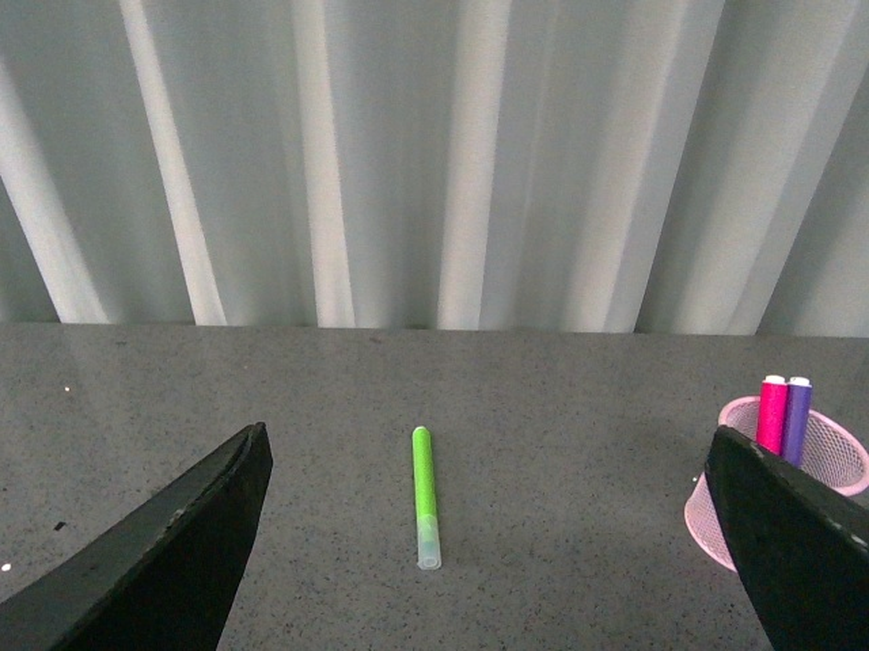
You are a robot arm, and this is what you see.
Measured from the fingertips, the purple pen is 35 cm away.
